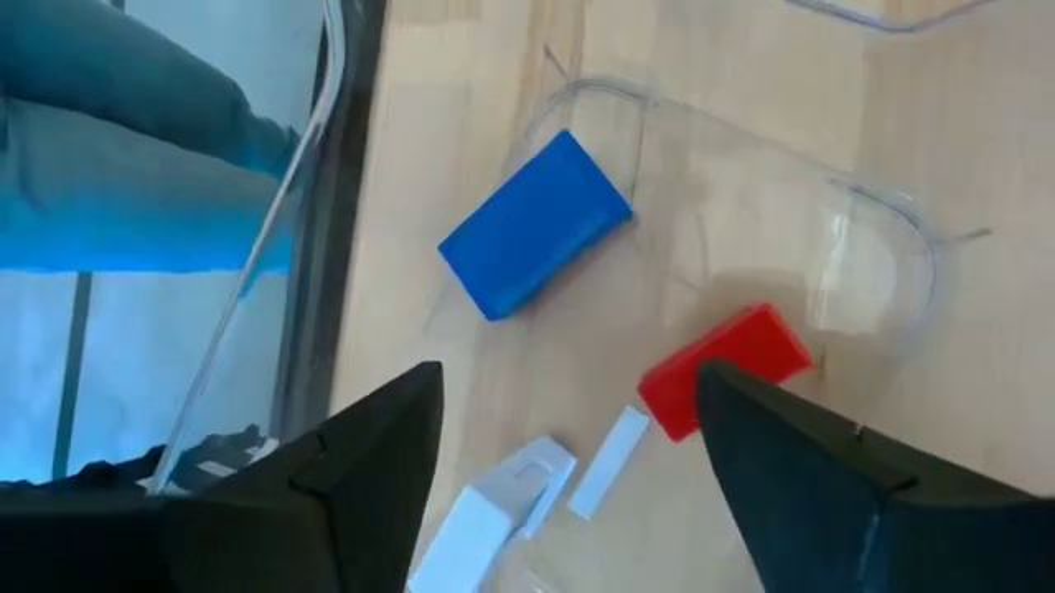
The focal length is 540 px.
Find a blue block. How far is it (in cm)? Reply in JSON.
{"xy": [534, 223], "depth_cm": 18.2}
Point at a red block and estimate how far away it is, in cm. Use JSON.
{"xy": [754, 341], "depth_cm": 14.8}
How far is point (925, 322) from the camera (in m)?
0.155
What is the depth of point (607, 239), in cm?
19.1
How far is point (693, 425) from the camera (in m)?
0.151
